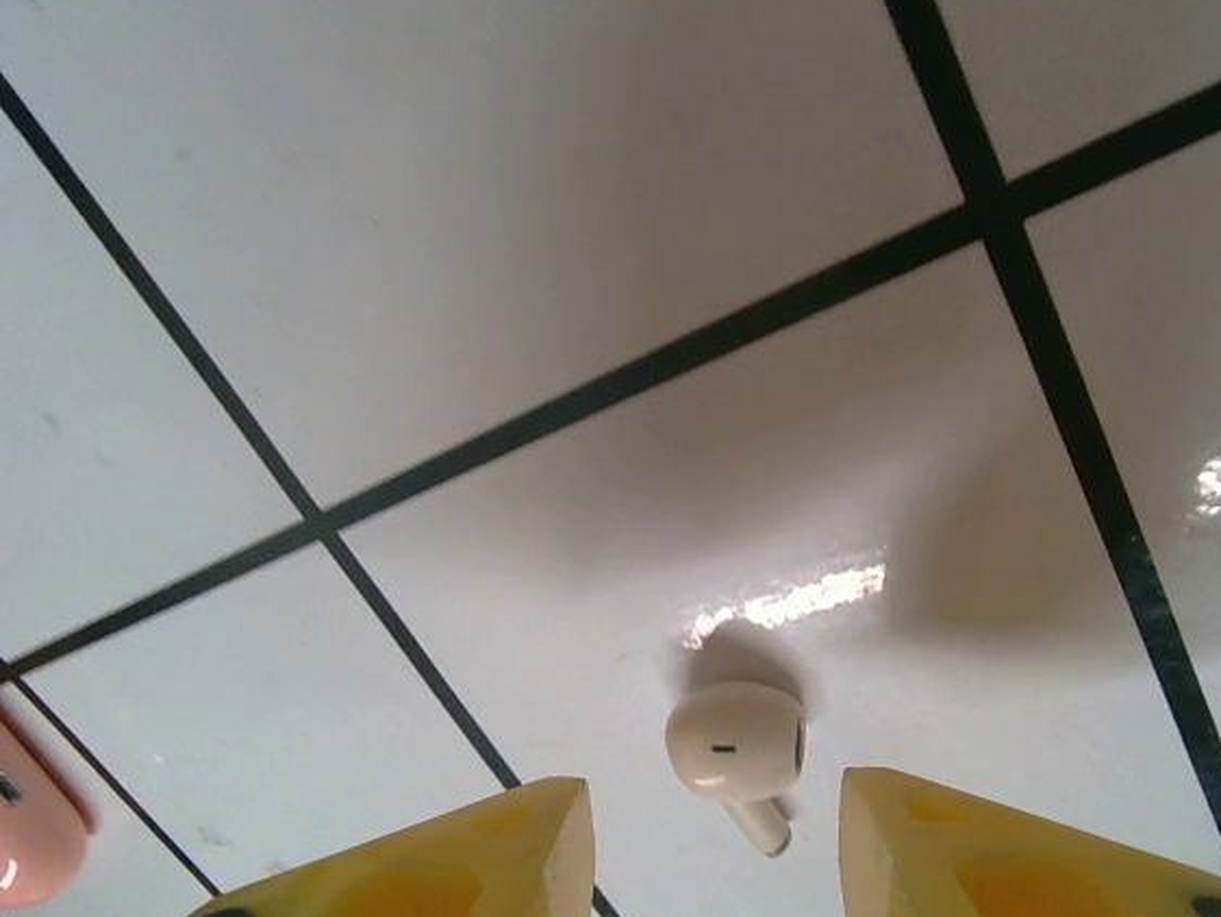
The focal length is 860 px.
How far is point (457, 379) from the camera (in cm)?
10.7
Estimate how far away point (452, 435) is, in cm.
11.1
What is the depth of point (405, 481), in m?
0.12
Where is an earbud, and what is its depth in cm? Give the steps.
Location: (735, 733)
Endpoints: (669, 753), (798, 774)
Apparent size = √((798 − 669)² + (774 − 753)²) = 131 px
Physical size ≈ 1.7 cm
Depth = focal length × physical size ÷ apparent size = 860 × 1.7 ÷ 131 = 11.2 cm
